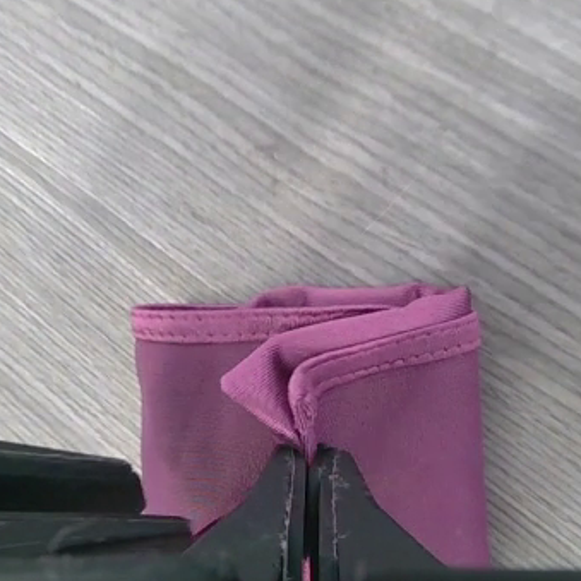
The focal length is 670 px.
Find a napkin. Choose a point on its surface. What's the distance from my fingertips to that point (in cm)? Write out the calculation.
Where the fingertips would meet: pixel (317, 466), depth: about 14.9 cm
Napkin: pixel (400, 417), depth: about 15.1 cm
Ahead = object depth - fingertip depth = 15.1 - 14.9 = 0.2 cm
Right of the fingertips: about 1.9 cm
Down from the fingertips: about -1.1 cm
Distance = sqrt(ahead^2 + right^2 + down^2) = sqrt(0.2^2 + 1.9^2 + (-1.1)^2) = 2.2 cm
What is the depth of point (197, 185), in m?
0.187
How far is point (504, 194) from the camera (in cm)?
16.0
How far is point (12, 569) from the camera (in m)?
0.035
